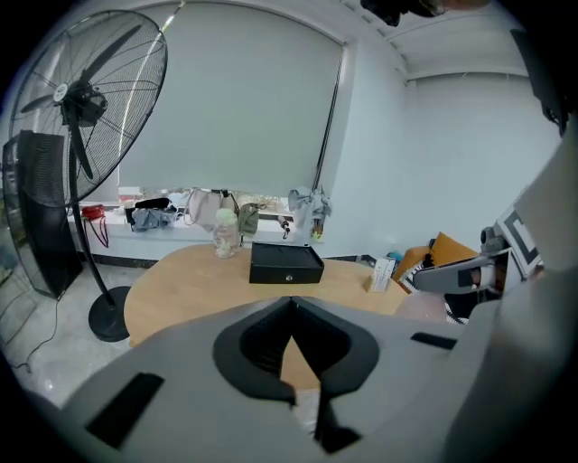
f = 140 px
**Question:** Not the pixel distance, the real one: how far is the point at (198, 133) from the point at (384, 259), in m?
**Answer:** 1.35 m

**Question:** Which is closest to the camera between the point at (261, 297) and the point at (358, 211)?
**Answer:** the point at (261, 297)

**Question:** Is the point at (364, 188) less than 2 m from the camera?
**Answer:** yes

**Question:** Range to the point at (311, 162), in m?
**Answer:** 1.22 m

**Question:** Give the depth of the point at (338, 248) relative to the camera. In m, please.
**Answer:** 1.44 m

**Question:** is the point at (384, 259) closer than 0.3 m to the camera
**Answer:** no

